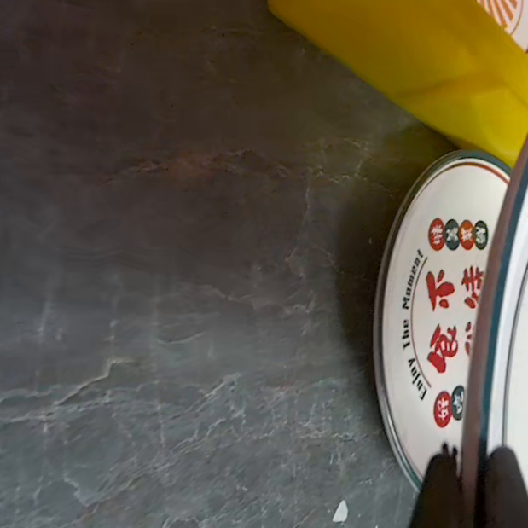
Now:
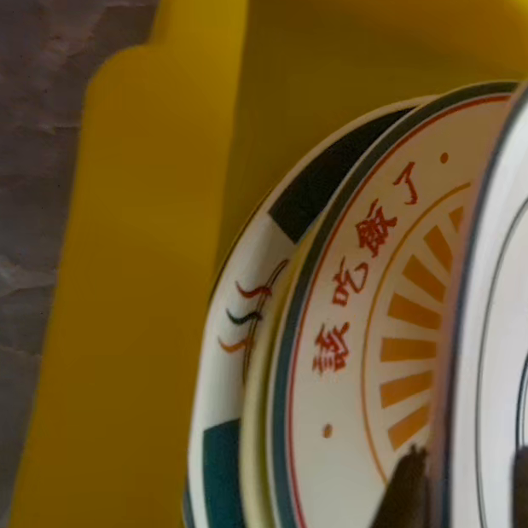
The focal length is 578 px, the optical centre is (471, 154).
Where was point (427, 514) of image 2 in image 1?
on the gripper
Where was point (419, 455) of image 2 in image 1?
on the gripper
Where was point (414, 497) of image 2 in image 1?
on the gripper
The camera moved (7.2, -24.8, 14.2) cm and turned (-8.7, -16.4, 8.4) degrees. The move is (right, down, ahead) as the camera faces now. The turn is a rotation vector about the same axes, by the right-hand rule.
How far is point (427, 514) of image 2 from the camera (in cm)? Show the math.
Match in image 1: it moves with the camera, so can't triangulate
Depth by eye ≈ 8.1 cm
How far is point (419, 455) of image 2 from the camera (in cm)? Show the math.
Match in image 1: it moves with the camera, so can't triangulate
Depth by eye ≈ 9.2 cm
